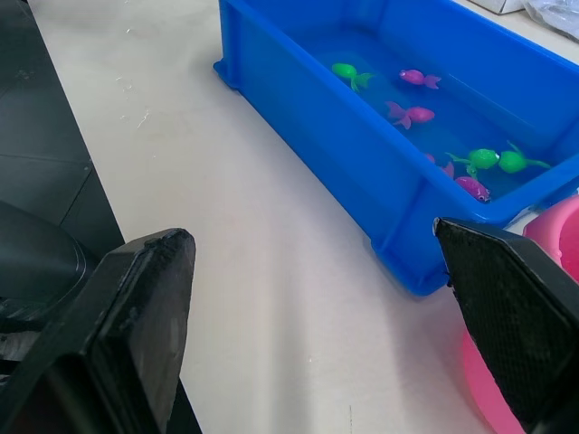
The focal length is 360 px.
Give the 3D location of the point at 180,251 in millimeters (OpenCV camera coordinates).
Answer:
(-26, 9, 85)

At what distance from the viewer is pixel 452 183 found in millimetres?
166

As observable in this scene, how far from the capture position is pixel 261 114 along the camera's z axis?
0.311 metres

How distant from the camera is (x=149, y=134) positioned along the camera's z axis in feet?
0.950

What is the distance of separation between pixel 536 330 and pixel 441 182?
0.114m

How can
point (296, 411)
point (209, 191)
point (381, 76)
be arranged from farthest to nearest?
point (381, 76) → point (209, 191) → point (296, 411)

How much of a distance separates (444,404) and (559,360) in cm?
15.2

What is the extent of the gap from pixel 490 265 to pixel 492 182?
23.4 cm

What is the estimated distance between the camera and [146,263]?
2.64 inches

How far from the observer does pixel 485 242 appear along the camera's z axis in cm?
7.5

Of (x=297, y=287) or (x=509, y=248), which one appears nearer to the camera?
(x=509, y=248)

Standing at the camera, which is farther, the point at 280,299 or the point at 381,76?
the point at 381,76

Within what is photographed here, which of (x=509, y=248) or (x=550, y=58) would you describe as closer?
(x=509, y=248)

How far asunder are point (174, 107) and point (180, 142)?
4.9 centimetres

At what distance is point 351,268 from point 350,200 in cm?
4.8

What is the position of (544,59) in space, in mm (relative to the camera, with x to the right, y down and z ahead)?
(195, -119, 268)

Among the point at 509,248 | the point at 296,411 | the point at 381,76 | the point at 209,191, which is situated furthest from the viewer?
the point at 381,76

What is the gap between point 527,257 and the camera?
6.6 centimetres

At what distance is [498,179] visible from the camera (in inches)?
10.88

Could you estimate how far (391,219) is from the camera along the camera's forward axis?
0.212m

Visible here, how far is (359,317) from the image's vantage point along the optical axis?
0.208 m

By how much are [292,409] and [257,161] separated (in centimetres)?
17.6

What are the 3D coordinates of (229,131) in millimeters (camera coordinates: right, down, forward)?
(-51, -70, 300)
